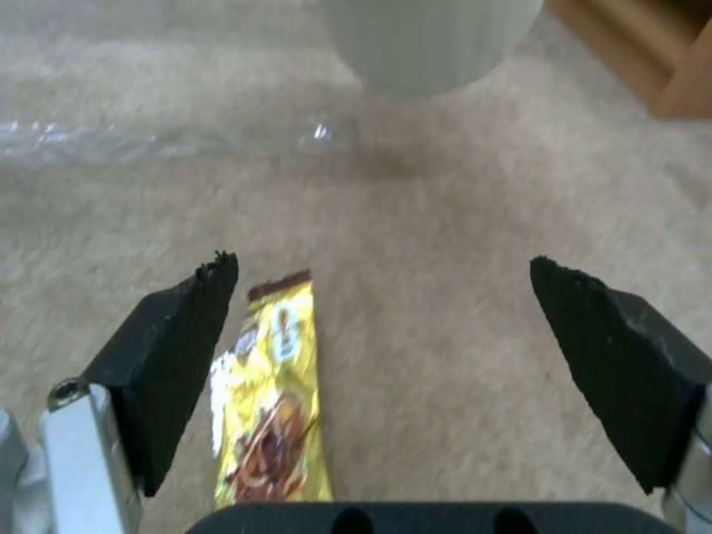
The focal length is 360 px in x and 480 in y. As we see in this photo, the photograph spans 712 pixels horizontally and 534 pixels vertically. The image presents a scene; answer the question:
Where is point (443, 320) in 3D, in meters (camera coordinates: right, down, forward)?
(0.075, 0.033, 0.316)

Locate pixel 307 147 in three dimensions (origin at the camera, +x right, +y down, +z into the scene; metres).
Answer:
(-0.055, -0.101, 0.403)

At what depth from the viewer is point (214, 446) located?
8.99 inches

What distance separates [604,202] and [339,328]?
14.75 inches

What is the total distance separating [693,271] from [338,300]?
412 millimetres

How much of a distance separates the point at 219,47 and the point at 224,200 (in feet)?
0.745

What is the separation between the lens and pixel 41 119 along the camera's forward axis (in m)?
0.356

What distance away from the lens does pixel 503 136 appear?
1.613 ft

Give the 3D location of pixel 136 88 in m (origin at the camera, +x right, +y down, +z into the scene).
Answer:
(-0.247, -0.152, 0.406)

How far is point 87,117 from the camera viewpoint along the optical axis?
368 millimetres

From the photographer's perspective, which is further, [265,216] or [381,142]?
[381,142]

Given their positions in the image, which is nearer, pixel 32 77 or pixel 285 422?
pixel 285 422

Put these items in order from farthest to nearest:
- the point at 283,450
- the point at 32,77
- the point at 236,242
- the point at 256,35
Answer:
the point at 256,35
the point at 32,77
the point at 236,242
the point at 283,450

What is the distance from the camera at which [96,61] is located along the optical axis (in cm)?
41.8

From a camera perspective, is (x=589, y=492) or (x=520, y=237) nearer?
(x=589, y=492)

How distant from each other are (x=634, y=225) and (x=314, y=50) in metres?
0.451

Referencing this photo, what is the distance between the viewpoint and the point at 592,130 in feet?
1.785

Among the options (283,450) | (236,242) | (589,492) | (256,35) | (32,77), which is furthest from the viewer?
(256,35)

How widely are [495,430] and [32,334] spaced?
332 mm

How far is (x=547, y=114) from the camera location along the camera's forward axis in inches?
21.41

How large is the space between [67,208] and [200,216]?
0.107 metres

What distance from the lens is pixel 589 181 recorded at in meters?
0.471

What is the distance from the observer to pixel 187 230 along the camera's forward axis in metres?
0.316
